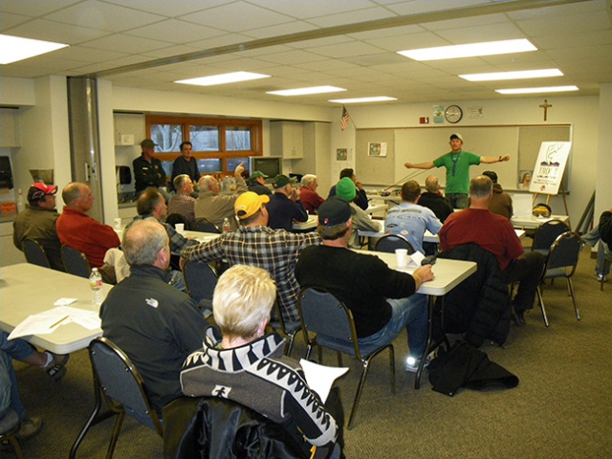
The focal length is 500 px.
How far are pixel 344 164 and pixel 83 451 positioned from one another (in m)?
9.46

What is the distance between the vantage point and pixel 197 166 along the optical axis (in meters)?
8.55

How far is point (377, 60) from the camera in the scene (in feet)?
17.4

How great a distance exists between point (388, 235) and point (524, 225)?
8.41 ft

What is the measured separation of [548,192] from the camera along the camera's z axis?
8.38 m

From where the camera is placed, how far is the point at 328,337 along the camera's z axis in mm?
2971

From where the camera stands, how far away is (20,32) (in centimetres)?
389

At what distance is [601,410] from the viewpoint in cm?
296

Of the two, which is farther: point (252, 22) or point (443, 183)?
point (443, 183)

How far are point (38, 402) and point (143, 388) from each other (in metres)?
1.67

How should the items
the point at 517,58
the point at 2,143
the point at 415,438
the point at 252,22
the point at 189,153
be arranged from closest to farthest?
the point at 415,438
the point at 252,22
the point at 517,58
the point at 2,143
the point at 189,153

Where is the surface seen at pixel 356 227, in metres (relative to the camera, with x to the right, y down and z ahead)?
(0.51, -0.02, 5.14)

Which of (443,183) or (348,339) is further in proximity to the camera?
(443,183)

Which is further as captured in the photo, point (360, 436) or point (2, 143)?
point (2, 143)

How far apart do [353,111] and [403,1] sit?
26.6 ft

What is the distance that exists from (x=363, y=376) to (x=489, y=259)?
4.56 feet

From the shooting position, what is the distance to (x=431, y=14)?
3.50m

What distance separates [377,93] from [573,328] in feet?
17.5

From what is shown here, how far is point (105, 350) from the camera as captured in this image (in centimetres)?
198

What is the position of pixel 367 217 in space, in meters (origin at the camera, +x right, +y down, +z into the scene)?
(0.64, -0.12, 5.18)

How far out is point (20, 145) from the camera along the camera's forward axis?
665 cm

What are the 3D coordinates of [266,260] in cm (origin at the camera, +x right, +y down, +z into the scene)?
(-25, 19, 312)

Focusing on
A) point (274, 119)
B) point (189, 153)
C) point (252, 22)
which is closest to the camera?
point (252, 22)
